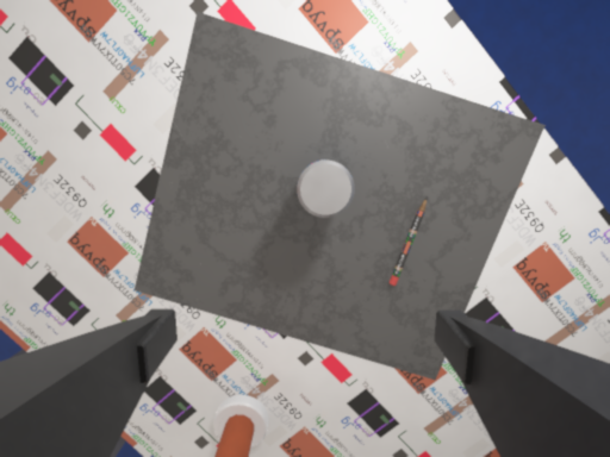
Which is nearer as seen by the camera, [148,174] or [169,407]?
[148,174]

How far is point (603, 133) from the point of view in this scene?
133.1 cm

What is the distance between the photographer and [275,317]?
0.569m

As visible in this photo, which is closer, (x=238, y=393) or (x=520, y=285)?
(x=520, y=285)

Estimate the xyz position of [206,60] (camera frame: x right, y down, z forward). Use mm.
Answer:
(-137, -234, 496)

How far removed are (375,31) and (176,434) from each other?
28.09 inches

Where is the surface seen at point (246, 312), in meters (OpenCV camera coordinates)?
(-0.094, 0.134, 0.568)

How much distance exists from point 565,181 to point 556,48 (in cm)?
109.1

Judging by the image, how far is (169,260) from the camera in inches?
21.84

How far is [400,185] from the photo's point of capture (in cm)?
52.3

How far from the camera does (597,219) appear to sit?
1.726 feet

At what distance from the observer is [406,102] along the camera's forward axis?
0.501 meters

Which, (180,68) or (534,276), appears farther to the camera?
(534,276)

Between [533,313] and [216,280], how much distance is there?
49.8cm

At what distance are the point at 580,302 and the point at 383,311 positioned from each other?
30.4cm

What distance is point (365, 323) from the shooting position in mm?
567

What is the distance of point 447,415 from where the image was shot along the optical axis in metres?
0.596
